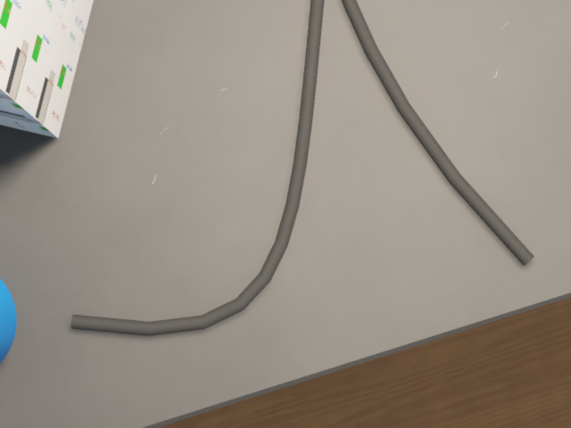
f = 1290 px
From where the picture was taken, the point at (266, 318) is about 55.2 cm away.
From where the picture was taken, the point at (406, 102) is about 55.5 cm away.
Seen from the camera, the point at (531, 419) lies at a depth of 118.8 cm.
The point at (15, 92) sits 46.8 cm from the camera.
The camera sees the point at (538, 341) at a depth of 119.4 cm.
